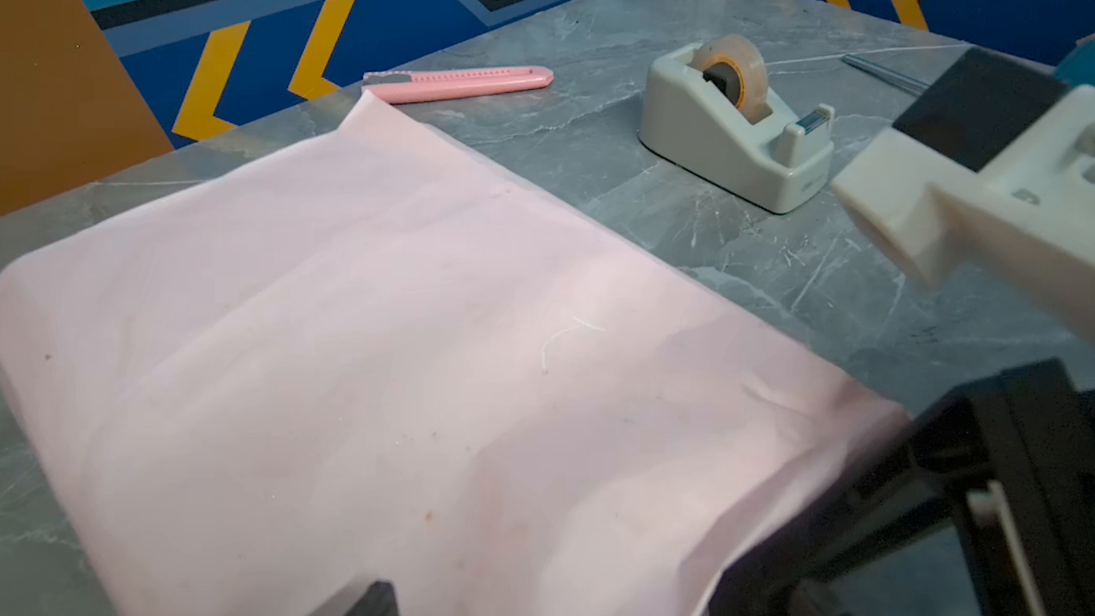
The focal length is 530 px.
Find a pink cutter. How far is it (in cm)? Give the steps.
Location: (440, 84)
Edges: (367, 88), (550, 82)
Apparent span = √((550 − 367)² + (88 − 82)²) = 183 px
True span ≈ 13.4 cm
Distance from the camera = focal length × true span / apparent span = 530 × 13.4 / 183 = 38.8 cm
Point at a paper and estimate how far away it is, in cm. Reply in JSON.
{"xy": [346, 372], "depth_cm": 15.2}
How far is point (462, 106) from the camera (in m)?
0.395
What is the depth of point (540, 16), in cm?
51.1
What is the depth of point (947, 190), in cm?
12.2
